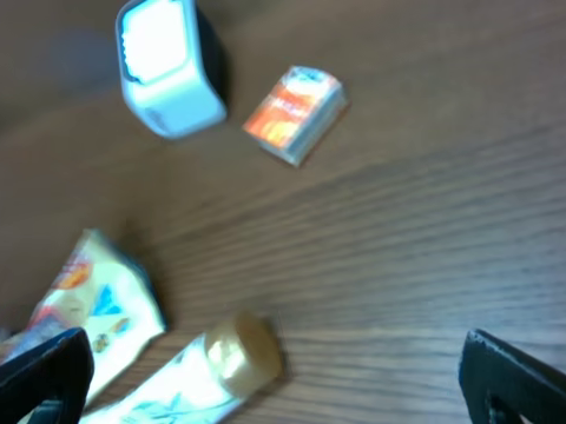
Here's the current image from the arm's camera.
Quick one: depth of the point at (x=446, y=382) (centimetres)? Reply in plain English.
20.8 cm from the camera.
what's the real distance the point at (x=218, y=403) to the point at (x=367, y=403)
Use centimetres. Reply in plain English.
It comes to 8.8 cm.
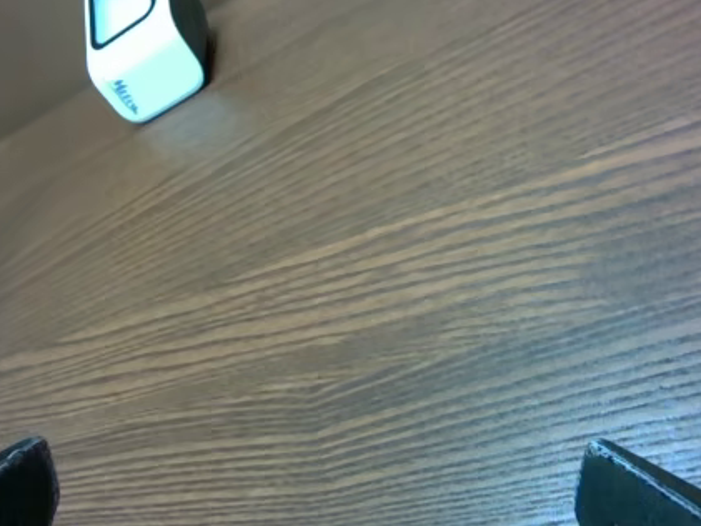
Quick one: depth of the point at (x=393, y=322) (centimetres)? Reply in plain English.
22.0 cm from the camera.
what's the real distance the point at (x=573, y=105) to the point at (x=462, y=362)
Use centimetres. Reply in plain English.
It comes to 12.5 cm.
